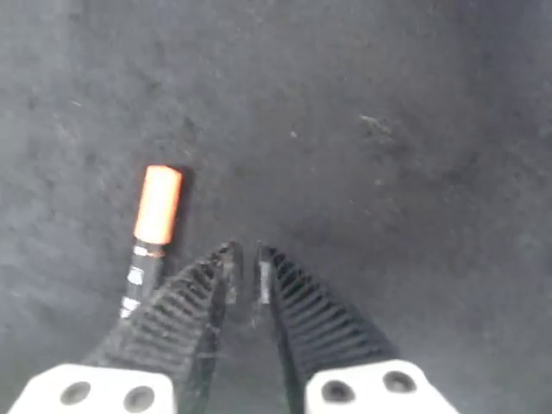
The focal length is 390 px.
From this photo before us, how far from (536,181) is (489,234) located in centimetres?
2.4

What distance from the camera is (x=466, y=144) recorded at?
13.5cm

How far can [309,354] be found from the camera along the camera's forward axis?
8.6 centimetres

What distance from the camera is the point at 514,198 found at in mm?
139

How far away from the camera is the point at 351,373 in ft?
0.255

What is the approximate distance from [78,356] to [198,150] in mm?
102

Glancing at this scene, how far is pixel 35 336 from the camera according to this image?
0.162m

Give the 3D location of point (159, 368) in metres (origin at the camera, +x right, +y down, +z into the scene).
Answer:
(-0.023, 0.034, 0.081)

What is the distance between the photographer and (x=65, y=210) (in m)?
0.147

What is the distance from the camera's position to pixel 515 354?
0.510 feet

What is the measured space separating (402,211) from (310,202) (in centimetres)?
3.3

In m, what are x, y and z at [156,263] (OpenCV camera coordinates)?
(-0.043, 0.023, 0.147)

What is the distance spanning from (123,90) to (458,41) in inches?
4.40

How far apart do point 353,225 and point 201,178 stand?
0.058m

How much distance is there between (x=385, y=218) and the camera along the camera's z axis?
0.143 m

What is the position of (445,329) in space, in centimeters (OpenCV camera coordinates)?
(6.9, 4.9, 15.4)

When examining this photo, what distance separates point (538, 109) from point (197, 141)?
0.116 metres

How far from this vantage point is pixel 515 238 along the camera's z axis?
14.3 cm
